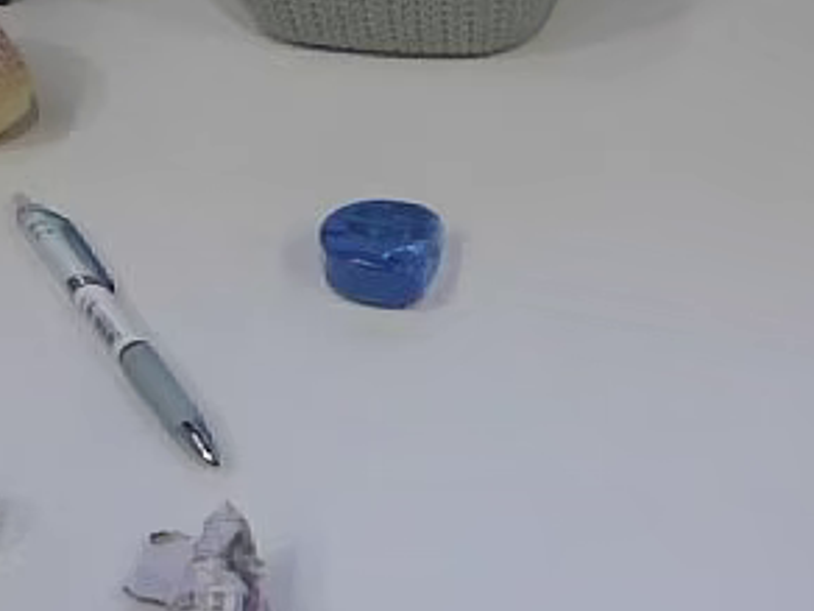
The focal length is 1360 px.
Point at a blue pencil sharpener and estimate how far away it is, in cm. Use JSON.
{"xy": [383, 241], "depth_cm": 46.4}
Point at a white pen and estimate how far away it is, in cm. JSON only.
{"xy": [54, 238], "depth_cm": 47.2}
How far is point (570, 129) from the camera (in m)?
0.524
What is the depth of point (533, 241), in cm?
48.6
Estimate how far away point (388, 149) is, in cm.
51.6
